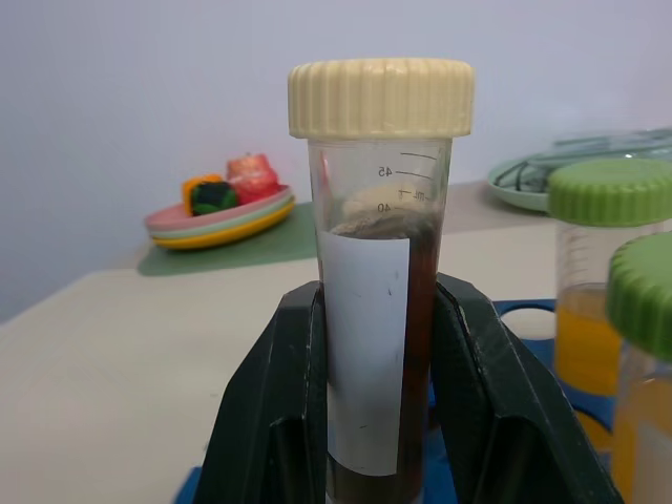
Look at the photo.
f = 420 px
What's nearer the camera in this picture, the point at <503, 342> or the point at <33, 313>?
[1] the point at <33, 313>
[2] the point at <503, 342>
[2]
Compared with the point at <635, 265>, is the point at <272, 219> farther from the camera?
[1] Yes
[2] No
[1]
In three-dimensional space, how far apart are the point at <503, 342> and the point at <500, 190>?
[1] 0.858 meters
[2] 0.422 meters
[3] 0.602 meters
[2]
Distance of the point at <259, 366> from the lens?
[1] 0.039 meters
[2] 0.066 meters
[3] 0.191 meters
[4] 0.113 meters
[2]
